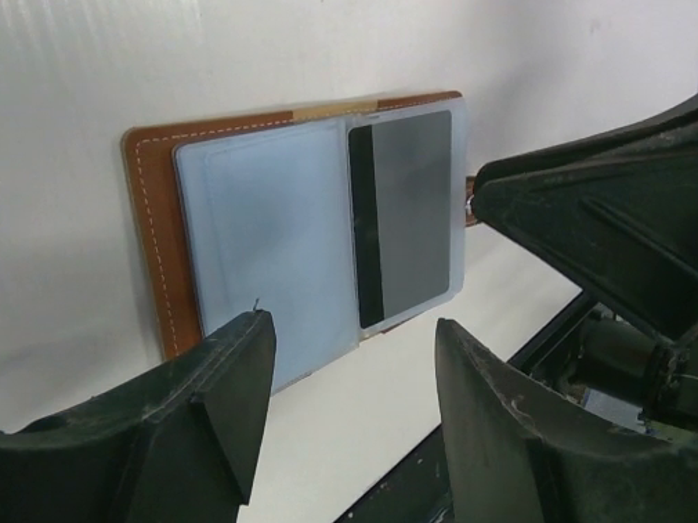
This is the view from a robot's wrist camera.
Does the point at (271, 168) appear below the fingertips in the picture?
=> No.
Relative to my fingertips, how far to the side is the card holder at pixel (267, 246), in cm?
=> 3.1 centimeters left.
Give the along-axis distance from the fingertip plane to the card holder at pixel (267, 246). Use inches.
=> ~1.6 inches.
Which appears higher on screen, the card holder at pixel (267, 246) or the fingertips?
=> The card holder at pixel (267, 246).
